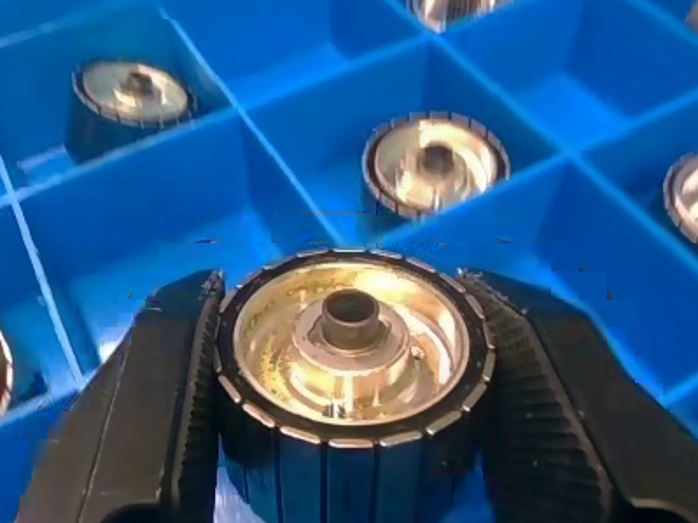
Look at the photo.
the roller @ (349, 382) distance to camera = 7.9 centimeters
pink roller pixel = not visible
